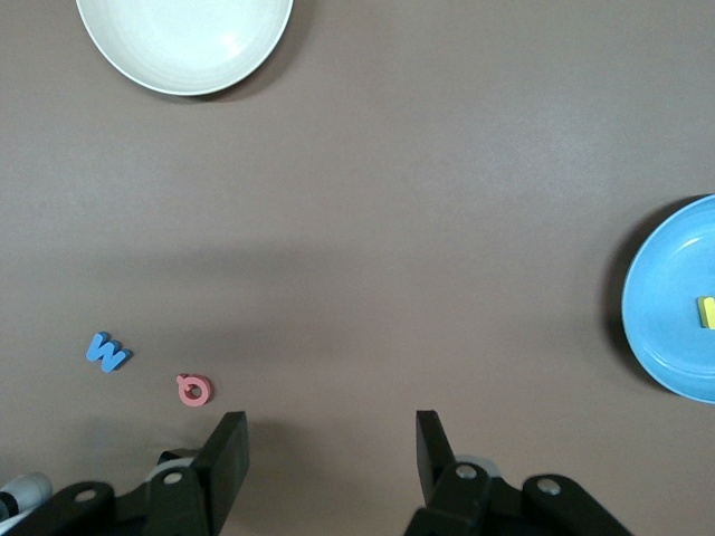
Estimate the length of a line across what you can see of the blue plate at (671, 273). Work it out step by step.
Actual size ≈ 15.9 cm
Opposite edges: (668, 218), (668, 388)
Size in pixels = 388 − 218 = 170 px
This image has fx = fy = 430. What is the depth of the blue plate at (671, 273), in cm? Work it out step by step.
Depth = focal length × actual size / size in pixels = 430 × 15.9 / 170 = 40.2 cm
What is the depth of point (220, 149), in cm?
41.8
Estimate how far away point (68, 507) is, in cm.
9.8
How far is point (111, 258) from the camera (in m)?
0.440
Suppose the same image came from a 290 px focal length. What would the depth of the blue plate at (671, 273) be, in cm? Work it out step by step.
Depth = focal length × actual size / size in pixels = 290 × 15.9 / 170 = 27.1 cm
